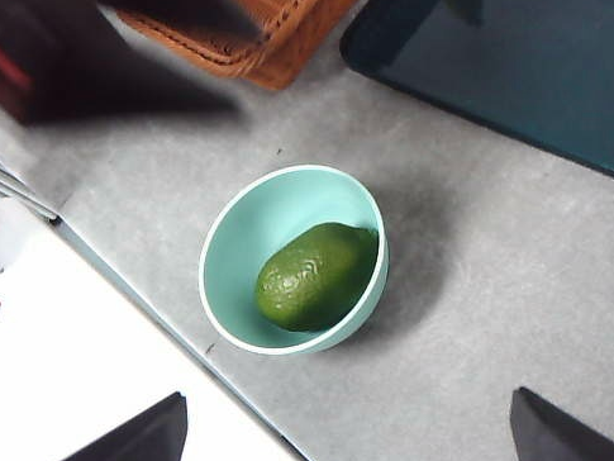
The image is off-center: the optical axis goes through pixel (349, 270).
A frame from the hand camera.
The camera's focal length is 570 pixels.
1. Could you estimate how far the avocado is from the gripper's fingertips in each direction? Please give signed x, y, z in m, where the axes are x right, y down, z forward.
(-0.020, -0.026, 0.201)
